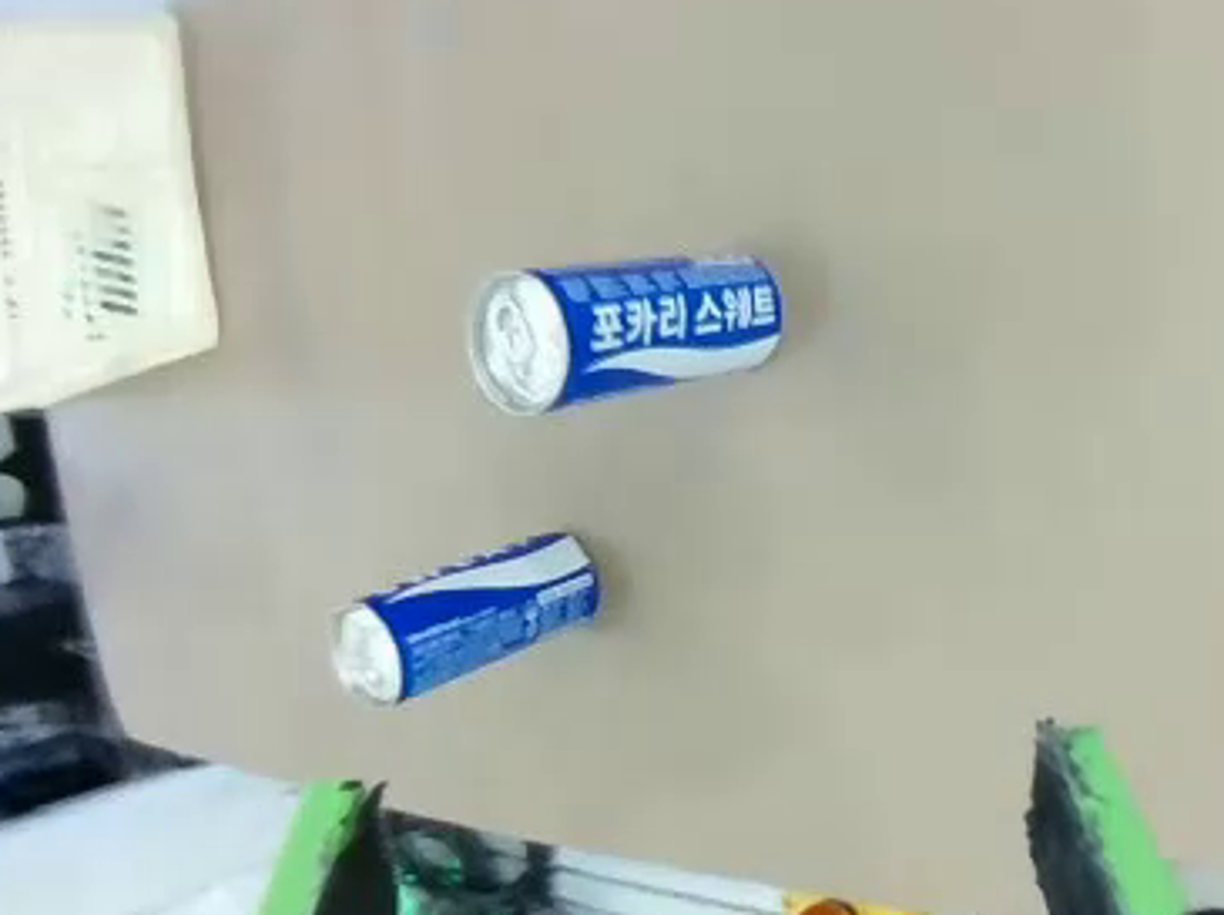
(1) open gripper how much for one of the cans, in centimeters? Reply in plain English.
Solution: 5.1 centimetres
